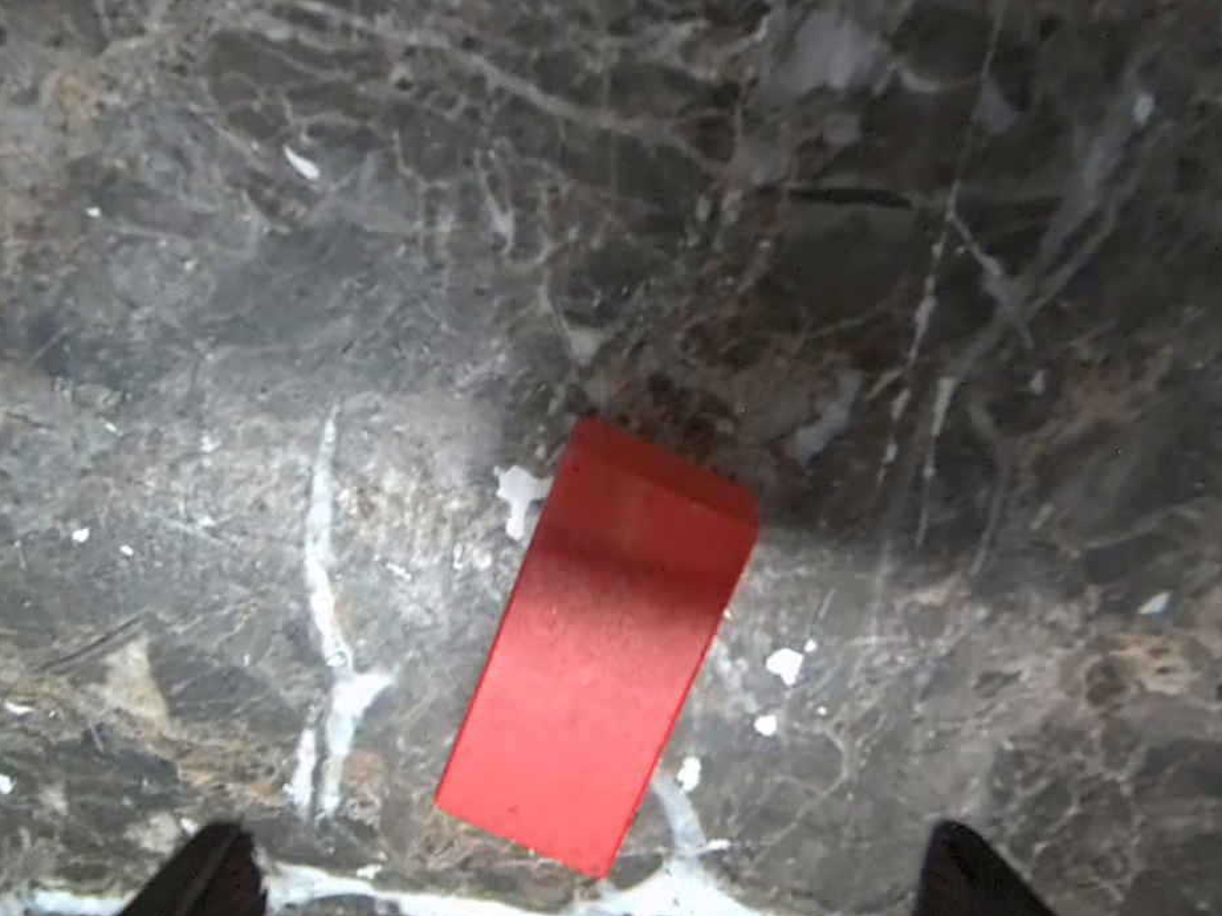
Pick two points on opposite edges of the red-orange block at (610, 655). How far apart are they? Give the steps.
Physical size ≈ 2.9 cm
Edges: (506, 611), (690, 689)
Size in the image = sqrt((690 - 506)^2 + (689 - 611)^2) = 200 px
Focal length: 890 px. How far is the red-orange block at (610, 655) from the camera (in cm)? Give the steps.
Depth = focal length * physical size / size in the image = 890 * 2.9 / 200 = 12.9 cm
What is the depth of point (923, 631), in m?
0.142
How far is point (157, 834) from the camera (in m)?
0.166
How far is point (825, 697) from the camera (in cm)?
14.6
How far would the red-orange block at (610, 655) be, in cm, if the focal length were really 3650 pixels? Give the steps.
Depth = focal length * physical size / size in the image = 3650 * 2.9 / 200 = 52.9 cm
